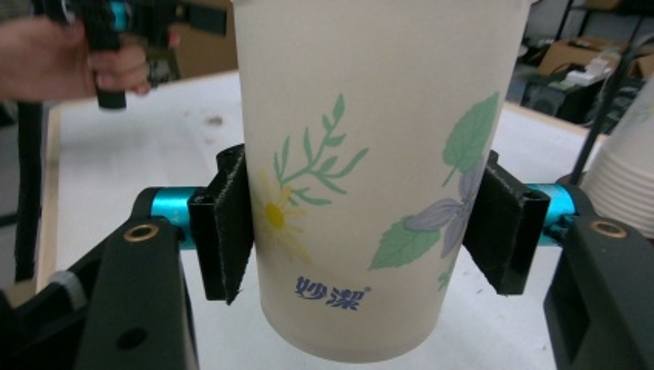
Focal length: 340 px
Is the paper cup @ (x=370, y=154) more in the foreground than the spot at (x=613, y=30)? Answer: Yes
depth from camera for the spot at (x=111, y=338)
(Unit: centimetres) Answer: Roughly 4.5 centimetres from the viewpoint.
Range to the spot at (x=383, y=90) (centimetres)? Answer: Close to 5.9 centimetres.
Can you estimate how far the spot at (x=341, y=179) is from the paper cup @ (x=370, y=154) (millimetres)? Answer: Around 8 millimetres, point to point.
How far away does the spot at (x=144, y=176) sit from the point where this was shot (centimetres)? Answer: Roughly 32.4 centimetres.
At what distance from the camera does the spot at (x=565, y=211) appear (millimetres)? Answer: Approximately 75 millimetres.
